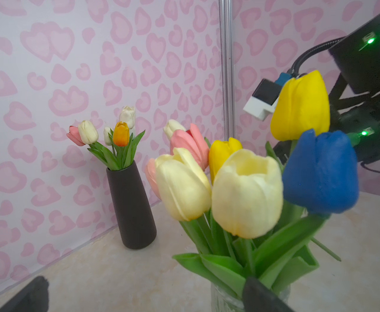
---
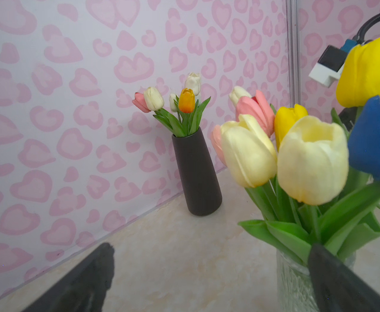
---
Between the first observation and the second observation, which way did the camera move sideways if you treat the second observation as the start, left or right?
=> right
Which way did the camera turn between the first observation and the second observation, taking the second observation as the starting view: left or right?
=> right
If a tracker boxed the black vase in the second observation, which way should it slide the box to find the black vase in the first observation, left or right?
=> left
